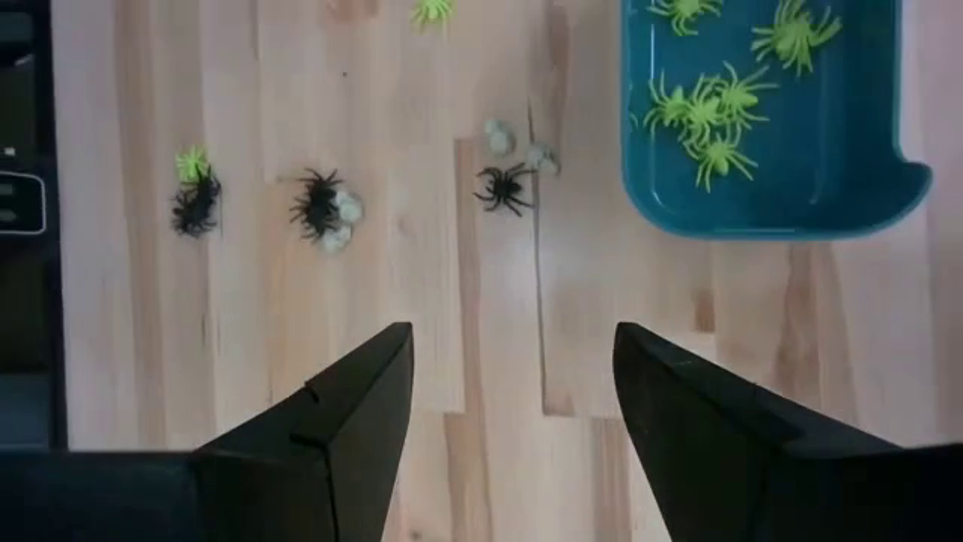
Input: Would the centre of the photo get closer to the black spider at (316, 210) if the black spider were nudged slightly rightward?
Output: yes
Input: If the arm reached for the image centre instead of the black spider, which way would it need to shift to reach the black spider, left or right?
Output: left
